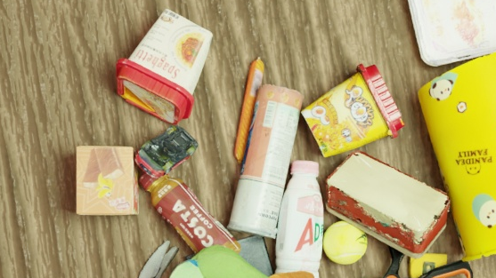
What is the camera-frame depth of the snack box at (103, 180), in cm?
115.4
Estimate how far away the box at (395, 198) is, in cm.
116.1
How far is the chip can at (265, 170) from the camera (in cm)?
118.5
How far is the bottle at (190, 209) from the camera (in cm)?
117.9
